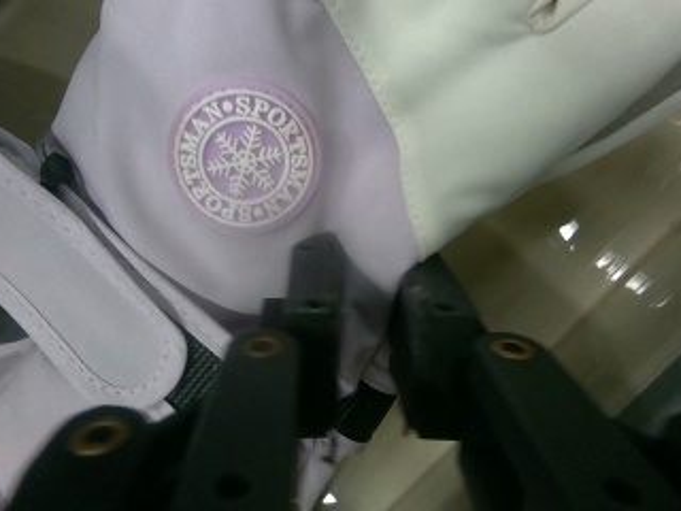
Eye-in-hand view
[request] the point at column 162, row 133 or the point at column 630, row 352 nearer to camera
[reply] the point at column 162, row 133
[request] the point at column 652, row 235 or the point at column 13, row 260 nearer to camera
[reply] the point at column 13, row 260
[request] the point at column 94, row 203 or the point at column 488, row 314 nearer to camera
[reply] the point at column 94, row 203
